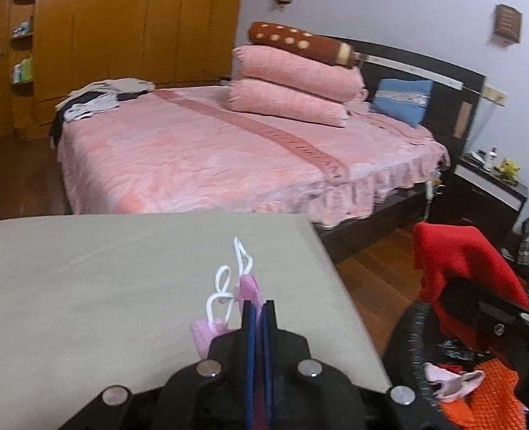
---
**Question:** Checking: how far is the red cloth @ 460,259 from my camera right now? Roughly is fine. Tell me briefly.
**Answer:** About 115mm from the camera.

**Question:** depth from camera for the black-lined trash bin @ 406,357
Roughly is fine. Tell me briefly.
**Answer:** The camera is 274mm from the black-lined trash bin @ 406,357.

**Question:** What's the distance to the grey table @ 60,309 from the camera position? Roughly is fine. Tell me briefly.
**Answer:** I'd say 274mm.

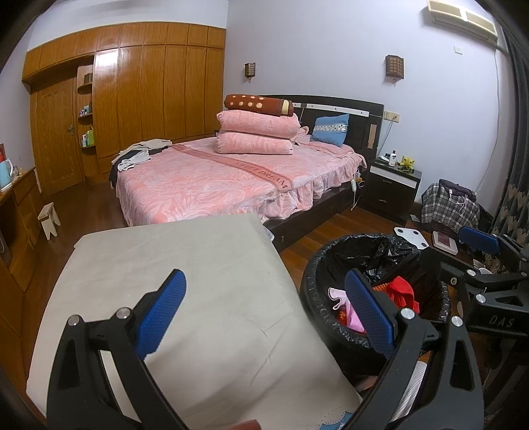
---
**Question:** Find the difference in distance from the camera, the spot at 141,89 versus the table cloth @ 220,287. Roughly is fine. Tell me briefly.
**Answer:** Depth difference is 1820mm.

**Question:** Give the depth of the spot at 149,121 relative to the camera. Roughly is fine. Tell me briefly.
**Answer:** Maybe 2552mm.

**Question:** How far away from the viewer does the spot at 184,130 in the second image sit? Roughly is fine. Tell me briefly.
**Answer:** I'd say 3071mm.

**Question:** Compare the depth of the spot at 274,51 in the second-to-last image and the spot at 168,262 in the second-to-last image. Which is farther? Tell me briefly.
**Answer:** The more distant is the spot at 274,51 in the second-to-last image.

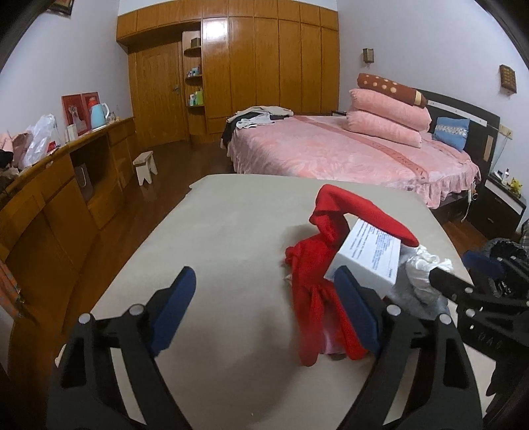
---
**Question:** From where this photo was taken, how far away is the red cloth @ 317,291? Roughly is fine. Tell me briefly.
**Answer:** Looks like 178mm.

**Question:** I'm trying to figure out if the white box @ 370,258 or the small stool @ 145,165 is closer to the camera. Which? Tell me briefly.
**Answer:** The white box is closer.

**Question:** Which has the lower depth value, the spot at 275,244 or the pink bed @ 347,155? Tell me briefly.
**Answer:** The spot at 275,244, I think.

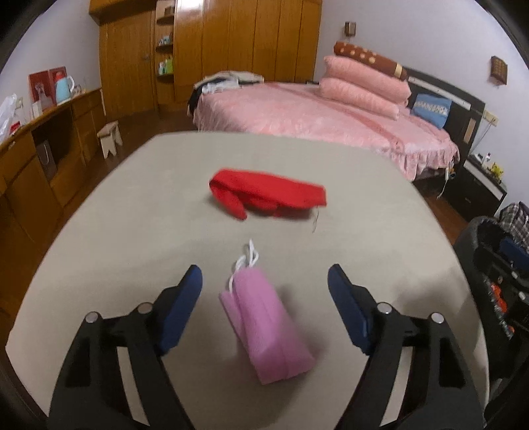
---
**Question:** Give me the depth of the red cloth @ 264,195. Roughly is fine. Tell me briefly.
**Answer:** 206mm from the camera.

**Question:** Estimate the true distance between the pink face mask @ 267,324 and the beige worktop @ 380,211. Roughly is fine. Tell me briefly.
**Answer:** It's about 222mm.

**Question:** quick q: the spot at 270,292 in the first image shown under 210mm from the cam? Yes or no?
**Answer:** no

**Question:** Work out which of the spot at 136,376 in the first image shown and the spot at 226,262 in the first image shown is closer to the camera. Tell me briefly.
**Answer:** The nearer one is the spot at 136,376 in the first image shown.

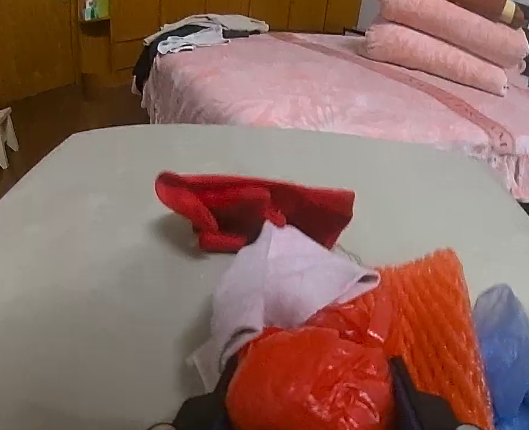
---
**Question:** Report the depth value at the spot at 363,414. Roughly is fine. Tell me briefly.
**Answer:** Approximately 81mm.

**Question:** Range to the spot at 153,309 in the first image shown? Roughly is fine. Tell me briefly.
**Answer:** The depth is 305mm.

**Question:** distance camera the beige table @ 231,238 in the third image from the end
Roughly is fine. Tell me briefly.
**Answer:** It's 318mm away.

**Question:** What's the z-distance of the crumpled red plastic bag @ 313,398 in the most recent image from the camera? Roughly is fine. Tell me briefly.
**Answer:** Roughly 81mm from the viewpoint.

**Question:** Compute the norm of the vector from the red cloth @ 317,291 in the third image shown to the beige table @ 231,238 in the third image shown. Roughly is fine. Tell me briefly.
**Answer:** Roughly 178mm in a straight line.

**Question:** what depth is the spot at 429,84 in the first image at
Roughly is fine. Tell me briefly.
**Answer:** Looks like 1646mm.

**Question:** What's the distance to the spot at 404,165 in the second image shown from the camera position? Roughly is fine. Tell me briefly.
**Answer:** The camera is 1550mm from the spot at 404,165 in the second image shown.

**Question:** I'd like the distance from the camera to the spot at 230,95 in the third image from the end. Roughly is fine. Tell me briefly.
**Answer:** 2643mm.

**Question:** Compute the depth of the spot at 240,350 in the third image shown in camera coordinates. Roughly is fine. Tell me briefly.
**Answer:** Roughly 172mm.

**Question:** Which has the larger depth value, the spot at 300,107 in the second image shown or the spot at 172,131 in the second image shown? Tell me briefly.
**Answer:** The spot at 172,131 in the second image shown, I'd say.

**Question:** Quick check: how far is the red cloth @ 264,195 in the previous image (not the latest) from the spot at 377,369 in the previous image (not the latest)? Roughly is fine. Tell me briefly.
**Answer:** They're about 182mm apart.

